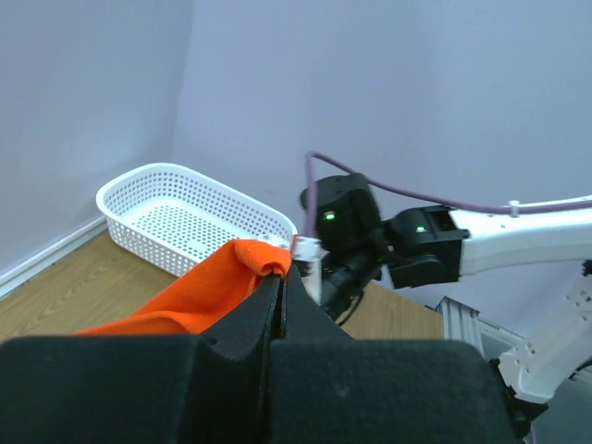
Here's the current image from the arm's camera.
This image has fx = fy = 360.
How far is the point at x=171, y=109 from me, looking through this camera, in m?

around 0.793 m

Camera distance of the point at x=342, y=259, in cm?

around 37.1 cm

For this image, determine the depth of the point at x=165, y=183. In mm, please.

around 800 mm

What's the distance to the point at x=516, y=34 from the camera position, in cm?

around 58.6 cm

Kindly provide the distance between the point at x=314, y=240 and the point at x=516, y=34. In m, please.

around 0.542 m

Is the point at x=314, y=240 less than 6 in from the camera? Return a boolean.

false

